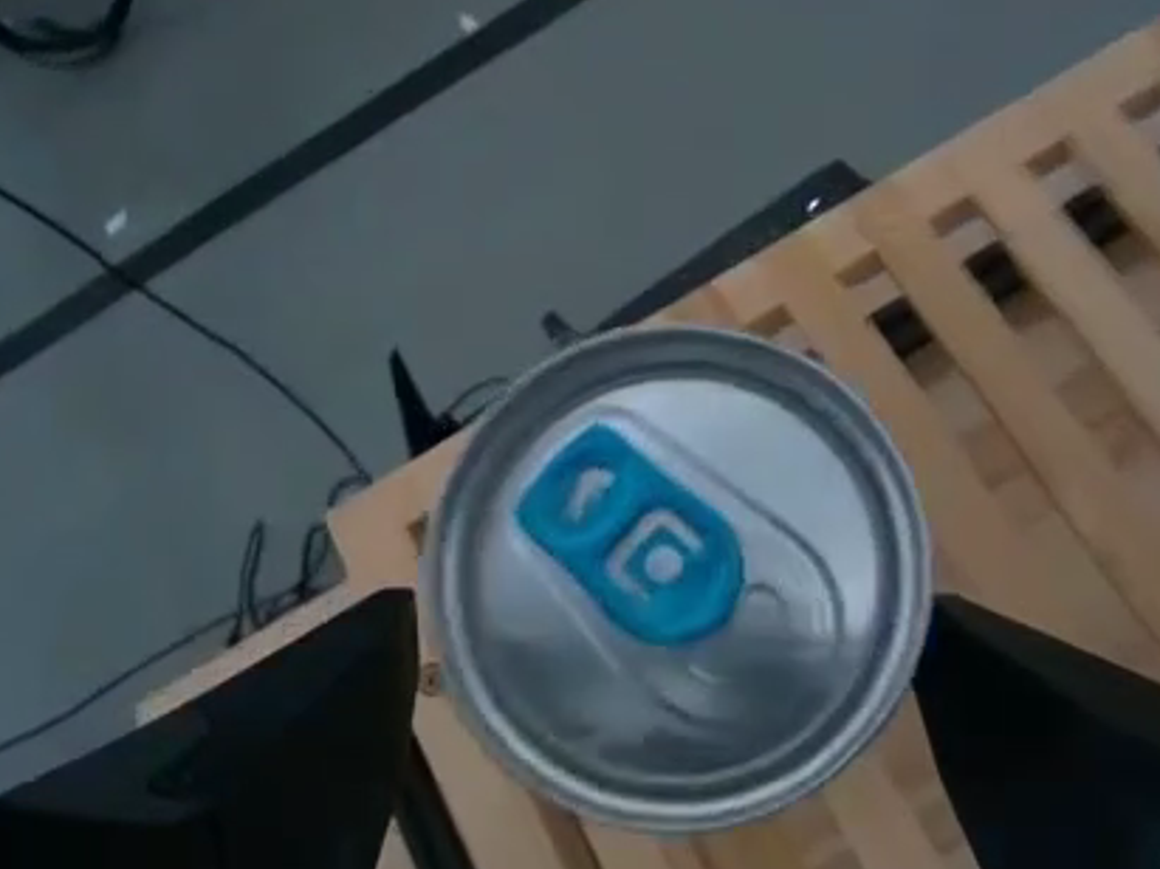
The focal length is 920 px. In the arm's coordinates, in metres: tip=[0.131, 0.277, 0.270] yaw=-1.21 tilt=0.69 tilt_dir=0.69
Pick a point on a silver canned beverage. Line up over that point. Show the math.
Silver canned beverage: at (678, 579)
Going straight down, the gripper lands at: (688, 644)
Gap right in the picture: about 0.003 m
Gap up in the picture: about 0.003 m
Picture right, in the arm's axes = (cos(yaw), sin(yaw)) = (cos(-1.21), sin(-1.21)) = (0.353, -0.936)
Picture up, in the arm's axes = (-sin(yaw), cos(yaw)) = (0.936, 0.353)
Move = gap right * picture right + gap up * picture up = 0.003 * (0.353, -0.936) + 0.003 * (0.936, 0.353) = (0.004, -0.002) m
New position = tip + move = (0.131, 0.277) + (0.004, -0.002) = (0.135, 0.275) m
Length of the move = sqrt(0.004^2 + (-0.002)^2) = 0.004 m
Lined up before the move (within 0.02 m)? 0.004 < 0.02, so yes
